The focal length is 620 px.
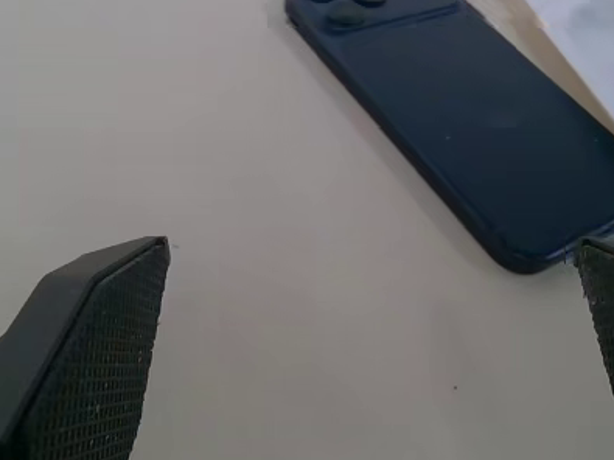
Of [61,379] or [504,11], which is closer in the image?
[61,379]

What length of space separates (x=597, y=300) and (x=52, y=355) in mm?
77

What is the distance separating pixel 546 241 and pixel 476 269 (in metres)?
0.024

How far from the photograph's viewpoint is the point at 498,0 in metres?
0.279

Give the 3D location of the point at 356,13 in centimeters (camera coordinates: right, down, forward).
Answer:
(2.0, -8.8, 24.5)

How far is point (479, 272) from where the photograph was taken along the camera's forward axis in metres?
0.183

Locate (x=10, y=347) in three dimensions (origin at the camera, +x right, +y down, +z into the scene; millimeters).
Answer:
(-31, 12, 65)

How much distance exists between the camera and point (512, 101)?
0.227 m

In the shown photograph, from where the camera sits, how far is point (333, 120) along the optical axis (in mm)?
218

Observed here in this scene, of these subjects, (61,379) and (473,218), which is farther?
(473,218)

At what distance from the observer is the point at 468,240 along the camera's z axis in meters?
0.191

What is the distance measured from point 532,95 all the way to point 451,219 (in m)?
0.072

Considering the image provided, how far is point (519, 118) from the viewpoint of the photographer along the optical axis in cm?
22.1

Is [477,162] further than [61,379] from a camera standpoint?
Yes

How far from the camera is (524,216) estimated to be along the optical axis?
19.1 cm

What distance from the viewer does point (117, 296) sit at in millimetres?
79

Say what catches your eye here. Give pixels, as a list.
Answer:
- phone (473,109)
